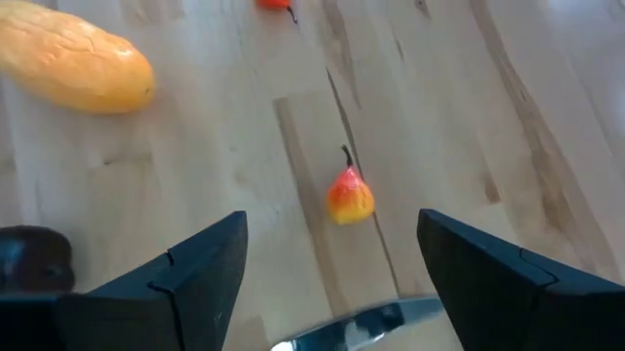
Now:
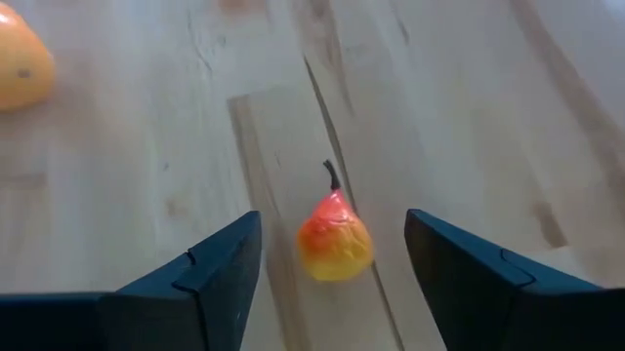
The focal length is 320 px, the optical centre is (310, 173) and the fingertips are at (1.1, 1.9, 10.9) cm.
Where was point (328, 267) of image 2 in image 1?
[347, 215]
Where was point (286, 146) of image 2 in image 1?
[315, 134]
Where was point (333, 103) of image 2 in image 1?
[347, 103]
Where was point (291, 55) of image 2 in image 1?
[316, 67]
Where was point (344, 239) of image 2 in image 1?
[358, 198]
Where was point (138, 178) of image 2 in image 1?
[214, 158]
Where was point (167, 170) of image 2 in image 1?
[233, 151]
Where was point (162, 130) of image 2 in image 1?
[228, 123]
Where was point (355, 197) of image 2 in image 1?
[362, 168]
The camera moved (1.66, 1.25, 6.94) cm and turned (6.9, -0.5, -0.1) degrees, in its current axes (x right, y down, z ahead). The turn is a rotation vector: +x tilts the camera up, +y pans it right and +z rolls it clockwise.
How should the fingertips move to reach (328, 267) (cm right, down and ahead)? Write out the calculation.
Match in image 1: (347, 215)
Lens distortion: small
Corrected for the turn = (347, 215) rotated by (-6.9, 0.5, 0.1) degrees = (351, 255)
Disparity in x = 351 - 328 = 23 px
Pixels from centre = 351 - 310 = 41 px
Depth = (focal length * move right - pixels from centre * move ahead) / disparity = (320 * 1.66 - 41 * 6.94) / 23 = (531.2 - 284.54) / 23 = 246.66 / 23 = 10.7 cm
Right of the camera = (x - centre x) * depth / focal length = (328 - 310) * 10.7 / 320 = 0.6 cm
Down from the camera = (y - centre y) * depth / focal length = (267 - 173) * 10.7 / 320 = 3.1 cm
Offset = (right, down, depth) - fingertips = (0.6, 3.1, 10.7) - (1.1, 1.9, 10.9) = (-0.5, 1.2, -0.2) cm
Between the fingers? maybe
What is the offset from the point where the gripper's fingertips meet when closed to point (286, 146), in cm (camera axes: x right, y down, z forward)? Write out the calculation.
Match in image 1: (315, 134)
Lens distortion: small
Corrected for the turn = (315, 134) rotated by (-6.9, 0.5, 0.1) degrees = (318, 173)
Disparity in x = 318 - 286 = 32 px
Pixels from centre = 318 - 310 = 8 px
Depth = (focal length * move right - pixels from centre * move ahead) / disparity = (320 * 1.66 - 8 * 6.94) / 32 = (531.2 - 55.52) / 32 = 475.68 / 32 = 14.9 cm
Right of the camera = (x - centre x) * depth / focal length = (286 - 310) * 14.9 / 320 = -1.1 cm
Down from the camera = (y - centre y) * depth / focal length = (146 - 173) * 14.9 / 320 = -1.3 cm
Offset = (right, down, depth) - fingertips = (-1.1, -1.3, 14.9) - (1.1, 1.9, 10.9) = (-2.2, -3.2, 4.0) cm
Between the fingers? no
